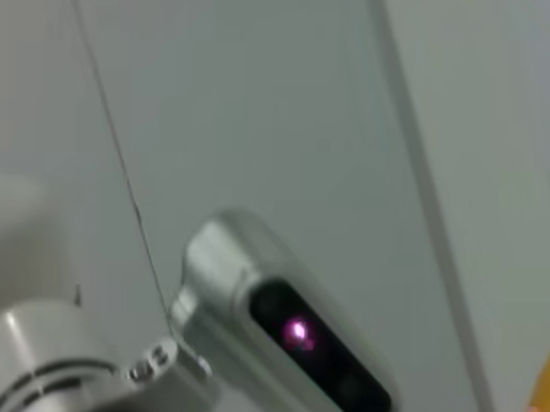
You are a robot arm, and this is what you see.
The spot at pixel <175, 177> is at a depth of 4.8 ft.
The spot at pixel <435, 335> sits 4.7 ft from the camera.
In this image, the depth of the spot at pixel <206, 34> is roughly 4.8 ft.
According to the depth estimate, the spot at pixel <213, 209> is 4.8 ft from the camera.
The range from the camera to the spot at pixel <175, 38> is 4.8 ft.
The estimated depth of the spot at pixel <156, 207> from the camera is 4.8 ft.
